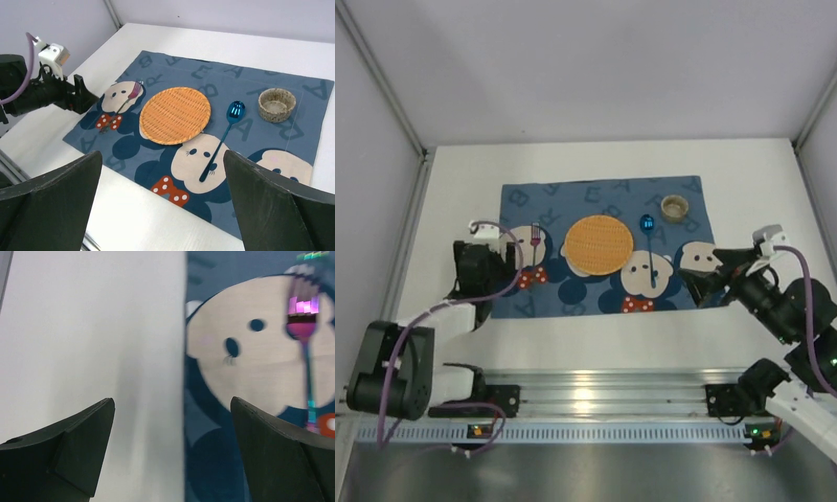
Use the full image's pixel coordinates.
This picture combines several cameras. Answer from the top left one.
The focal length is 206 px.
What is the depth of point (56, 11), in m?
0.742
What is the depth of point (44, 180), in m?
0.090
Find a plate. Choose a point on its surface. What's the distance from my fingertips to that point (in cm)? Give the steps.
Where the fingertips would meet: at (162, 155), depth: about 14.9 cm
Plate: at (175, 114), depth: about 52.3 cm
Forward = object depth - fingertip depth = 52.3 - 14.9 = 37.4 cm
Right of the fingertips: about 2.4 cm
Down from the fingertips: about -5.2 cm
Total distance = sqrt(forward^2 + right^2 + down^2) = sqrt(37.4^2 + 2.4^2 + (-5.2)^2) = 37.8 cm
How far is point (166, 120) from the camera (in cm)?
51.8
